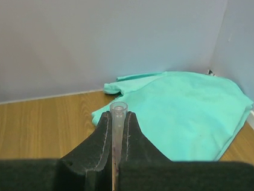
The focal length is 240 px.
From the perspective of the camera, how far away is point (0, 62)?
1.627ft

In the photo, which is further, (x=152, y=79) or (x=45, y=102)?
(x=152, y=79)

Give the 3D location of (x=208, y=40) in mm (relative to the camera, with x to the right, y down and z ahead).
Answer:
(209, -141, 603)

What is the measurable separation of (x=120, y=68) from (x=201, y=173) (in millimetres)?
557

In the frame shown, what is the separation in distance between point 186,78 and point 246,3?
20.4 cm

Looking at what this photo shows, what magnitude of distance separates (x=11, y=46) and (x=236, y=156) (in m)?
0.480

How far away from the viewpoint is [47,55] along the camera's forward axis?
0.513 m

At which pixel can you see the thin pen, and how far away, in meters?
(117, 107), 0.141 meters

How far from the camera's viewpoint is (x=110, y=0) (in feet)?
1.558

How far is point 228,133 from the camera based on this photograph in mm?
441

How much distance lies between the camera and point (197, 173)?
3.3cm

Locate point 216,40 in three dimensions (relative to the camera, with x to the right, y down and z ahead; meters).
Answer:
(0.233, -0.144, 0.609)

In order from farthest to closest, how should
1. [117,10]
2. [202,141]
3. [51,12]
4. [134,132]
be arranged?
[117,10] → [51,12] → [202,141] → [134,132]

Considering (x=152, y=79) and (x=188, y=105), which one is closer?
(x=188, y=105)

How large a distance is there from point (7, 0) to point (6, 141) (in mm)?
255

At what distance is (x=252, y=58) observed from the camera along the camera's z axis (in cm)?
50.3

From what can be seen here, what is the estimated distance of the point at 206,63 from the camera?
0.651 meters

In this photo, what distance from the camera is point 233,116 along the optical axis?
18.30 inches
